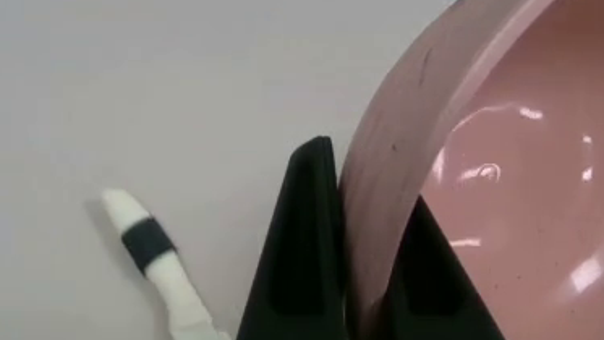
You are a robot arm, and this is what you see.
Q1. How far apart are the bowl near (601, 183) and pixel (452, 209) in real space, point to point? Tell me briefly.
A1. Straight line: 46 mm.

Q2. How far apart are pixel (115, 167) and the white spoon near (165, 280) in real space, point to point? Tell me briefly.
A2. Straight line: 93 mm.

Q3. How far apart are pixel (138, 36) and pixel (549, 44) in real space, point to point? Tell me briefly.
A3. Straight line: 360 mm.

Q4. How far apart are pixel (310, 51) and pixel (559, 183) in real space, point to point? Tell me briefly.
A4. Straight line: 338 mm.

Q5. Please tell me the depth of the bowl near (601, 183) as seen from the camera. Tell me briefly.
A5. The camera is 150 mm from the bowl near (601, 183).

